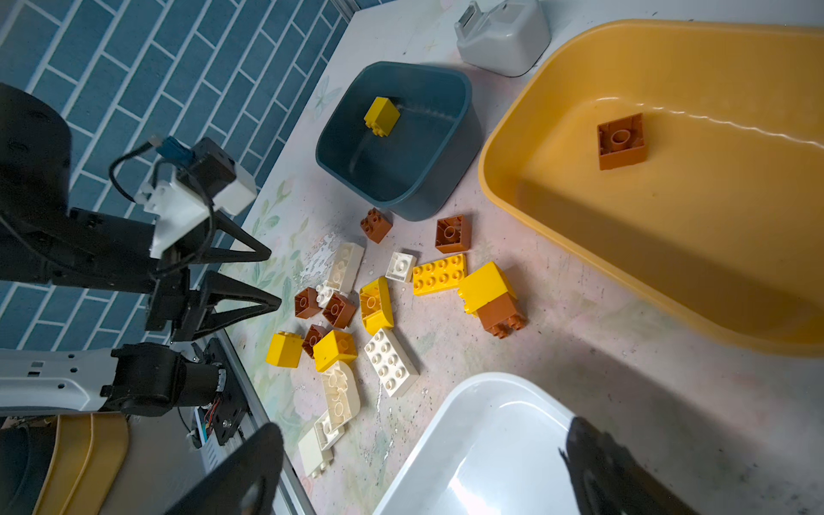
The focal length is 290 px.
Question: Would the fingertips end up beyond the yellow lego at (382, 116) if the gripper moved forward exactly 90 centimeters? Reply YES or NO.
Answer: YES.

Question: Is the claw hovering to the right of the yellow lego at (382, 116)? Reply YES or NO.
Answer: YES.

Question: Would you say the dark blue plastic tub at (404, 170) sits to the right of the claw? Reply YES or NO.
Answer: NO.

